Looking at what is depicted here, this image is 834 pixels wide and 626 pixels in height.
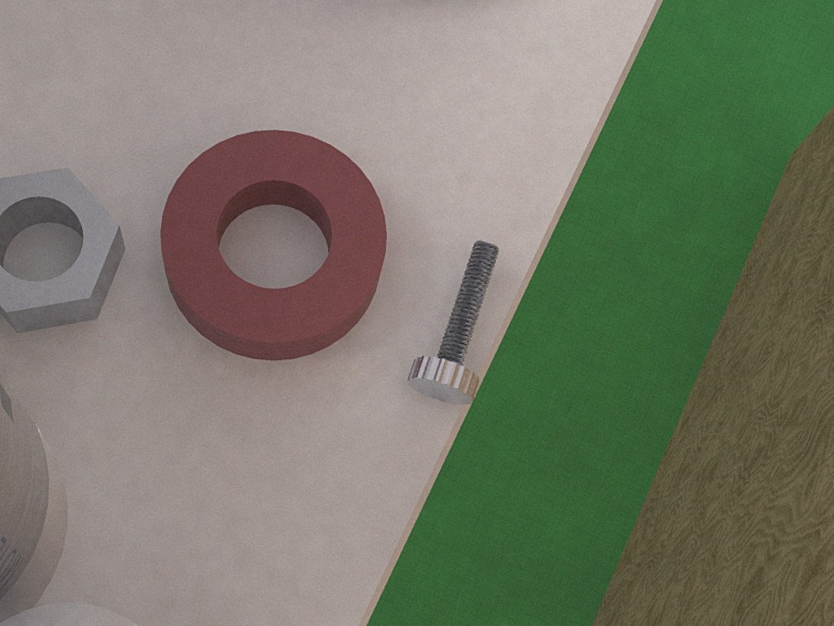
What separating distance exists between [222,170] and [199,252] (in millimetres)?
25

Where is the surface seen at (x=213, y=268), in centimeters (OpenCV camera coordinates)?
(-5.6, -1.2, 41.1)

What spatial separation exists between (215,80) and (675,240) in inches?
29.27

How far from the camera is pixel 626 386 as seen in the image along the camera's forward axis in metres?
1.11

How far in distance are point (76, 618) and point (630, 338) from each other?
0.84 m

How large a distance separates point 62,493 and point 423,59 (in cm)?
16.9

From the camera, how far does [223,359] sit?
423 millimetres

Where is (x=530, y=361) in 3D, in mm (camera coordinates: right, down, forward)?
(84, 36, 1104)

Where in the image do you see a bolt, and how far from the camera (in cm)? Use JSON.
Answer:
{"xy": [448, 363], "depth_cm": 41.0}

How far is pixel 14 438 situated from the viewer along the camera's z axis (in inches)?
12.38

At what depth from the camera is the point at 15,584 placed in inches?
14.24

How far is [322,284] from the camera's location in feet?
1.35

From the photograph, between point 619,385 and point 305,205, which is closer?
point 305,205

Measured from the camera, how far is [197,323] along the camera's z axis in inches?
16.38

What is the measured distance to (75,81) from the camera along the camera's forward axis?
0.44m

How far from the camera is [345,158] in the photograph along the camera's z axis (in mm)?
424

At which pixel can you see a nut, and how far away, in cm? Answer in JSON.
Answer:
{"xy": [93, 263], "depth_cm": 40.6}

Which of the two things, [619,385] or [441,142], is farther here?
[619,385]

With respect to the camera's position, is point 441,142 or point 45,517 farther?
point 441,142
